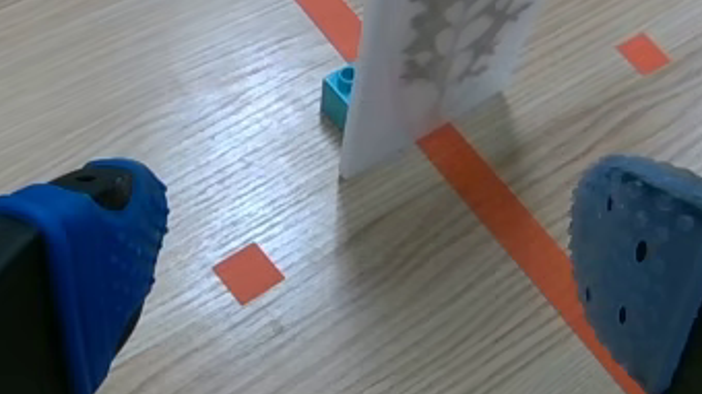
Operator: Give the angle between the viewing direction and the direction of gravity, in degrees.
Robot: 28
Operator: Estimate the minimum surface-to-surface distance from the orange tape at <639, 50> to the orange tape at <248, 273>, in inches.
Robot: 7.5
